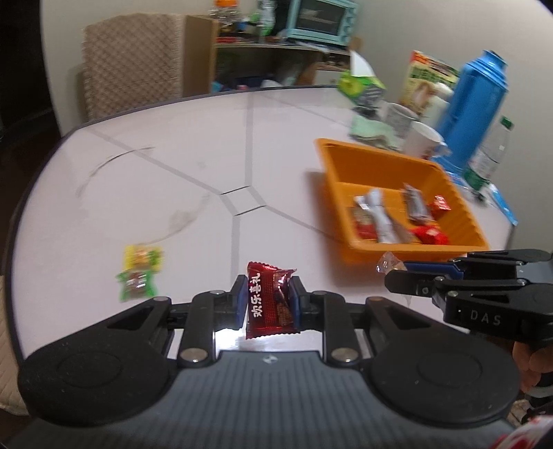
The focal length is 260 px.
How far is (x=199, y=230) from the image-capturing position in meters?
0.317

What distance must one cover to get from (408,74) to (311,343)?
2.529ft

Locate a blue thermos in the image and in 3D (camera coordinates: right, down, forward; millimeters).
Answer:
(477, 104), at (480, -266, 408)

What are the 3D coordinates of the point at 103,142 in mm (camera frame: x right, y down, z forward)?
(-322, -147, 407)

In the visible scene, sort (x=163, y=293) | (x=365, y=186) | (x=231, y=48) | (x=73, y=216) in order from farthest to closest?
(x=231, y=48) > (x=365, y=186) > (x=73, y=216) > (x=163, y=293)

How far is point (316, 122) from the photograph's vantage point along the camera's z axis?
0.572 metres

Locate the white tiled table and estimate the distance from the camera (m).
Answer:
(172, 173), 0.377 m

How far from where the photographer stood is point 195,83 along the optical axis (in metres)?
1.086

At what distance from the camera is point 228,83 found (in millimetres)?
1248

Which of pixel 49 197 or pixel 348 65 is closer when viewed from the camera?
pixel 49 197

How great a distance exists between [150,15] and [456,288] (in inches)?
48.07

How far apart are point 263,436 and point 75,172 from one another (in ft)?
1.547

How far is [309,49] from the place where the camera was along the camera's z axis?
3.466 ft

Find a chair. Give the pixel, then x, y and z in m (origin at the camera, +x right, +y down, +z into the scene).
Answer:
[131, 59], at (-0.580, -0.665, 0.807)

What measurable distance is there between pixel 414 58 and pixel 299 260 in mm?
706

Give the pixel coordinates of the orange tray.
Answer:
[331, 162]

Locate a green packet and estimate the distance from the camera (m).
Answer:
[136,284], 0.238 m

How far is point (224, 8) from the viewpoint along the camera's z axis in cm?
89.2

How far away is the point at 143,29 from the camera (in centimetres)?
74.7

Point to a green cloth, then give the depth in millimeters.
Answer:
(369, 130), 548 millimeters

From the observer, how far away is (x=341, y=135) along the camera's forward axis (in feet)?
1.804

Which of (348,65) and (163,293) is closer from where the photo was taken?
(163,293)

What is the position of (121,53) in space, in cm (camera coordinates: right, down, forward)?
(-61.1, -67.8, 76.5)
